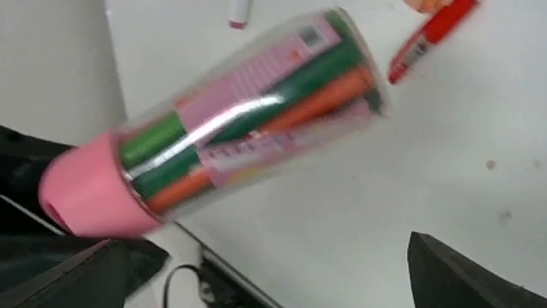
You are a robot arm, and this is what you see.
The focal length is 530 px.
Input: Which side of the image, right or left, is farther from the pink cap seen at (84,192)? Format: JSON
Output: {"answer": "right"}
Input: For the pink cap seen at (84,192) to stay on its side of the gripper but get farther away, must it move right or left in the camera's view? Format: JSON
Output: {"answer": "left"}
